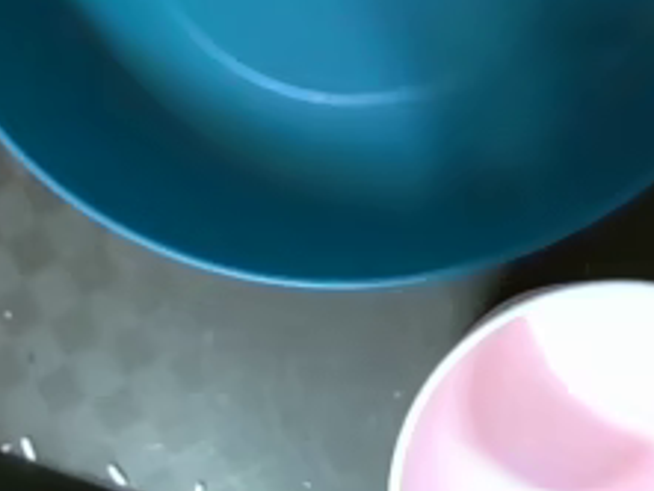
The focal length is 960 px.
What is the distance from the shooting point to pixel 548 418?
0.797 ft

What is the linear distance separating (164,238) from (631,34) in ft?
0.388

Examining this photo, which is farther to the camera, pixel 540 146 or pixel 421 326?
pixel 421 326

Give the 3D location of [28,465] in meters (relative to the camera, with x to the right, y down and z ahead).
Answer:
(-0.084, 0.062, 0.266)

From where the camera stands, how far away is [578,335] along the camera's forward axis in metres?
0.239

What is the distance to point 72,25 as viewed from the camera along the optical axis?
0.238 m

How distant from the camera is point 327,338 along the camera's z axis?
0.829ft

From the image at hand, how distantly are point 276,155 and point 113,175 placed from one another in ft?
0.151

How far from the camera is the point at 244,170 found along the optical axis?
24.1cm

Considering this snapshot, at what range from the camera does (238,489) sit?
0.847 feet

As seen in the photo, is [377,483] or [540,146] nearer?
[540,146]

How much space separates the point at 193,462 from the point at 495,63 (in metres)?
0.132

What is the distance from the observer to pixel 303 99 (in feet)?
0.813

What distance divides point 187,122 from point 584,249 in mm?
105

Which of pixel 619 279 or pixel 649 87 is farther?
pixel 619 279

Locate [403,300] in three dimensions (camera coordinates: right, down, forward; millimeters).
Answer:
(20, 14, 249)

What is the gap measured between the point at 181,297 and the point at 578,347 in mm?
103

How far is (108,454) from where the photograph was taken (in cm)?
26.2

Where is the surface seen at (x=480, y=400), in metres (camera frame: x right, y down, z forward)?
(0.038, 0.039, 0.241)

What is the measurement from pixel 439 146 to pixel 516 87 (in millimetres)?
24

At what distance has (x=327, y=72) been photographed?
0.809 feet
